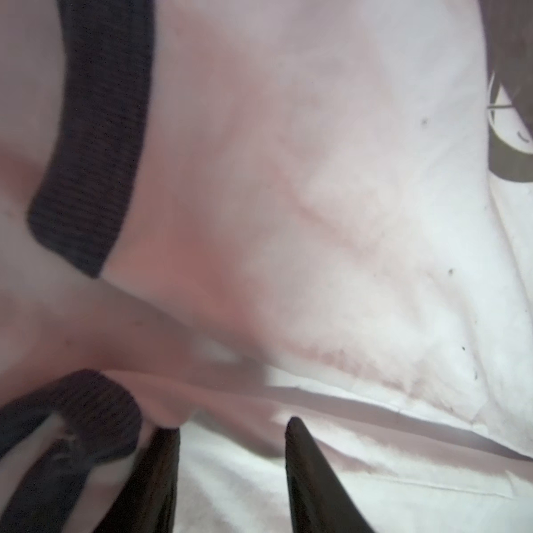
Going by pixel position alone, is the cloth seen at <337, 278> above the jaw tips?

yes

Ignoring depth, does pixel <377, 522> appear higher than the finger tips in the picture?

no

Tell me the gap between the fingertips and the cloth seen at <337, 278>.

2.5 in

